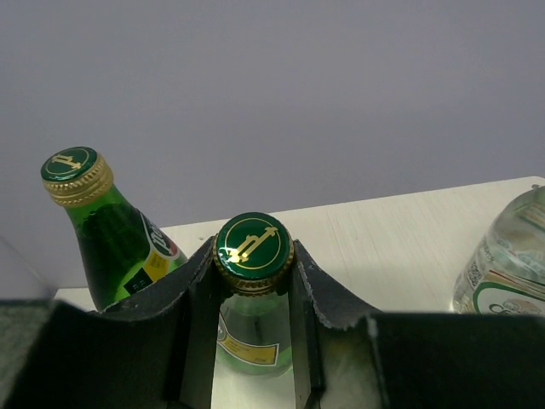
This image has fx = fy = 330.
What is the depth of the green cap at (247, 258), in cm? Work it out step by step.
Physical size: about 3.0 cm
Edges: (230, 284), (274, 218)
Size in the image = sqrt((274 - 230)^2 + (284 - 218)^2) = 79 px
Depth = focal length * physical size / size in the image = 330 * 3.0 / 79 = 12.5 cm
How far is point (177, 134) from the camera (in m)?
0.450
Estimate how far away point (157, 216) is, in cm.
56.5
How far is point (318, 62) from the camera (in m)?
0.380
